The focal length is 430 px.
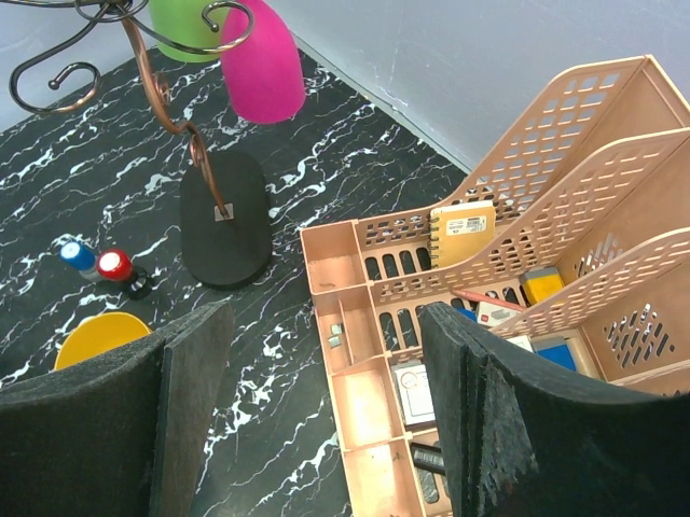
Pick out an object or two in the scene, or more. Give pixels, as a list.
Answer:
- hot pink plastic wine glass [262, 65]

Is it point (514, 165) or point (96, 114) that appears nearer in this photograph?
point (514, 165)

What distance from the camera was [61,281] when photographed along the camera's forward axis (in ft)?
1.846

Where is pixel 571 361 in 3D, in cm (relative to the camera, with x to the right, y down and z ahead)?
(26.4, 11.6, 49.2)

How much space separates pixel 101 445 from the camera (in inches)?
2.74

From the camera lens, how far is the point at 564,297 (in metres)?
0.376

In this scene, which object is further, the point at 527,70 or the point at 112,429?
the point at 527,70

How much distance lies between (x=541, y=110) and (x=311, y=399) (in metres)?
0.391

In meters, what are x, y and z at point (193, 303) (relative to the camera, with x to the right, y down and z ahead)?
(-0.198, 0.053, 0.550)

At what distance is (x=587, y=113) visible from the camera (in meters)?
0.406

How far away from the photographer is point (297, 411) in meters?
0.493

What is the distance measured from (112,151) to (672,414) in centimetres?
75.4

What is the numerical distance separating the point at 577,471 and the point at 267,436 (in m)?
0.472

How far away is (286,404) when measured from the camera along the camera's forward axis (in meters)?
0.496

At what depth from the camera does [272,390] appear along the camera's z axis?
50.4 centimetres

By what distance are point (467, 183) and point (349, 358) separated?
0.243 meters

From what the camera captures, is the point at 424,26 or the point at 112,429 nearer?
the point at 112,429

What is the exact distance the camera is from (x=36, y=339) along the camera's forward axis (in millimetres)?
529
